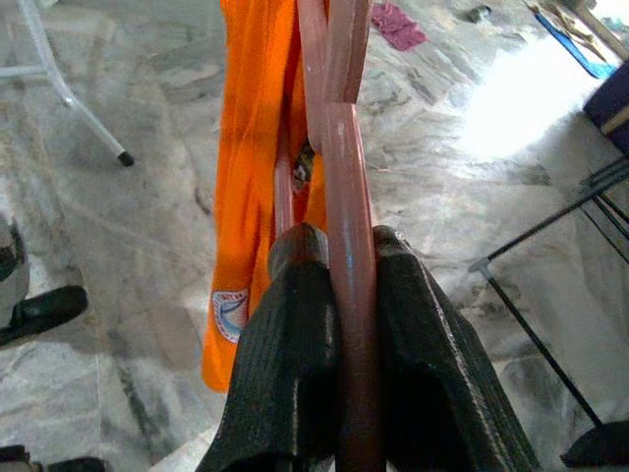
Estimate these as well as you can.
**Question:** What is the depth value of the pink bar @ 346,197? Reply in plain English.
**Answer:** From where the picture was taken, the pink bar @ 346,197 is about 7.3 centimetres away.

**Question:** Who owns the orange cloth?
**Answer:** The photo can't tell us who owns the orange cloth.

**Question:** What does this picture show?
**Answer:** Two black gripper fingers are around a pinkish-brown bar with an orange cloth hanging beside it, above a shiny grey marbled floor with metal legs and other items around.

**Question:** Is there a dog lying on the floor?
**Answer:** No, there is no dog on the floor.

**Question:** Give an estimate of the distance between the point at 310,188 and the pink bar @ 346,197. Reply in plain English.
**Answer:** The point at 310,188 and the pink bar @ 346,197 are 5.4 centimetres apart.

